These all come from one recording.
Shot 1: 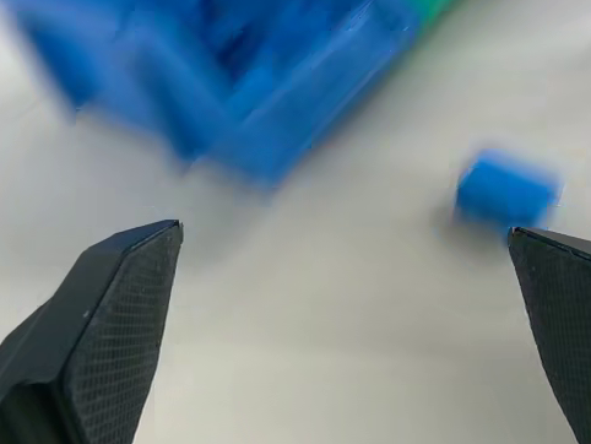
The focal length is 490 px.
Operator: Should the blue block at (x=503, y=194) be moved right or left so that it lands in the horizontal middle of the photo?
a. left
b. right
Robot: a
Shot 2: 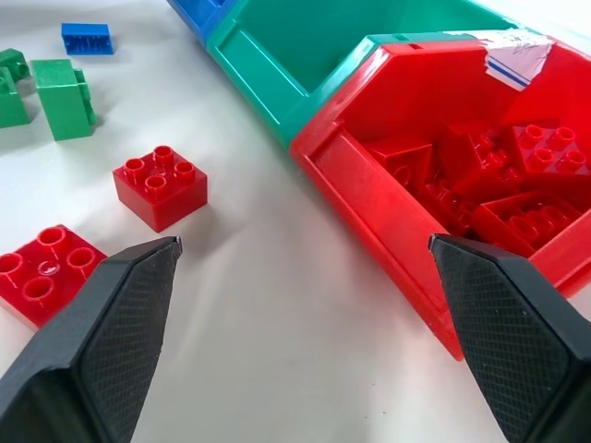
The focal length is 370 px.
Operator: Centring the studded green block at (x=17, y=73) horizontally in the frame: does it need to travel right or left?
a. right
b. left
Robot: a
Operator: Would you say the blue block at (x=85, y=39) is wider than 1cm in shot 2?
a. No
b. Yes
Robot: b
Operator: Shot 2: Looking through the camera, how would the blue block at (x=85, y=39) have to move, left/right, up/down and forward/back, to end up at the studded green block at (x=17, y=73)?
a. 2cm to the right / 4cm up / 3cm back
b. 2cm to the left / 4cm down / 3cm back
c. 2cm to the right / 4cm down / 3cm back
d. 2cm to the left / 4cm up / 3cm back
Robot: b
